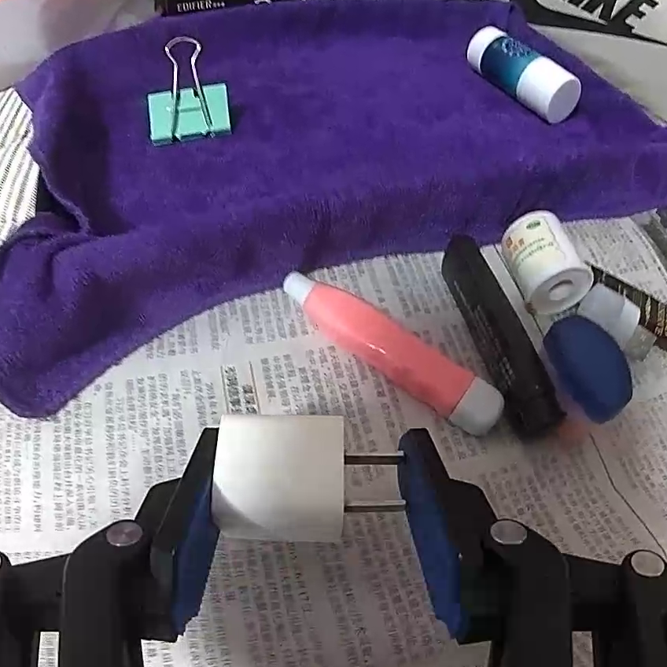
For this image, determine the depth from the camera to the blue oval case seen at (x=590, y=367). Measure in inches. The blue oval case seen at (x=590, y=367) sits about 5.0 inches away.
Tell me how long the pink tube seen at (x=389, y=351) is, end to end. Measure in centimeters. close to 8.8 centimeters
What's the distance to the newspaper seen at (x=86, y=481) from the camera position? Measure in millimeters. I'd say 135 millimeters.
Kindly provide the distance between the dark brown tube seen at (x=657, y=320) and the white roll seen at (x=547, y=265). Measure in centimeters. 6.5 centimeters or so.
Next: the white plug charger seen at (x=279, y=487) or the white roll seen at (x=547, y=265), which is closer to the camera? Closer: the white plug charger
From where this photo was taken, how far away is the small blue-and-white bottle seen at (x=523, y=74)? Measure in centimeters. Around 24.8 centimeters.
